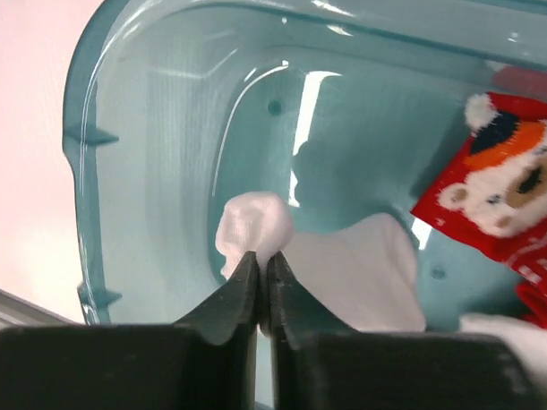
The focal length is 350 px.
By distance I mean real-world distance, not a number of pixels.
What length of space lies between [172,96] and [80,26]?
2.93 inches

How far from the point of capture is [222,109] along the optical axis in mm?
210

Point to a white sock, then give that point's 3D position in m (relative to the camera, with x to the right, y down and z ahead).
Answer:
[346,269], at (0.036, 0.033, 0.176)

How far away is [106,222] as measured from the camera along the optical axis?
28.8cm

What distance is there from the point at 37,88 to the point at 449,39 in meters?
0.269

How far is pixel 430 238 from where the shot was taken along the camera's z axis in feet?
0.645

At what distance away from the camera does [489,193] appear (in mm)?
165

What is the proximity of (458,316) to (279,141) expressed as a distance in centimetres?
15.1

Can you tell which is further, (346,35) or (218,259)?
(218,259)

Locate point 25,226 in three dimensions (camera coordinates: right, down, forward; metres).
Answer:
(-0.236, 0.020, 0.330)

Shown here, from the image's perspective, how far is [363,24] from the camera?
16.6cm

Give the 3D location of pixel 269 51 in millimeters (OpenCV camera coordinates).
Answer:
(-2, -81, 186)

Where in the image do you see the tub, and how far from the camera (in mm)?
(149, 171), 249 mm

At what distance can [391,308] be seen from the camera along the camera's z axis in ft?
0.596

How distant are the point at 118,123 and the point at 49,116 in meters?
0.065

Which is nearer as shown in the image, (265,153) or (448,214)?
(448,214)

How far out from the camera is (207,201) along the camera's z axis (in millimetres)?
243

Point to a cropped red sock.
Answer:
(507, 198)

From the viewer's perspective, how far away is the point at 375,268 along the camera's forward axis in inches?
7.27

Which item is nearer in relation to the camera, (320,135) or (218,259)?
(320,135)
